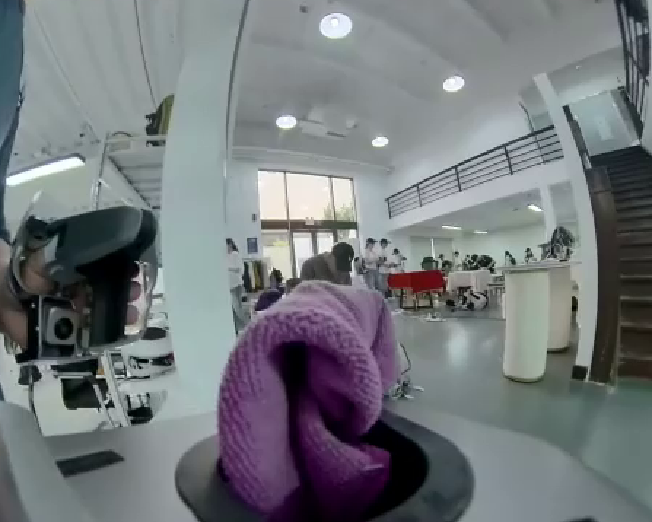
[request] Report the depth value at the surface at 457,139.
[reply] roughly 5.53 m
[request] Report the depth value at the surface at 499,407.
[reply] roughly 0.85 m
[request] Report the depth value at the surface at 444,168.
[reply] roughly 6.05 m
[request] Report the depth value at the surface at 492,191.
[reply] roughly 4.80 m
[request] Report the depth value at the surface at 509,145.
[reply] roughly 4.21 m
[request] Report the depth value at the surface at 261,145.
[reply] roughly 6.65 m
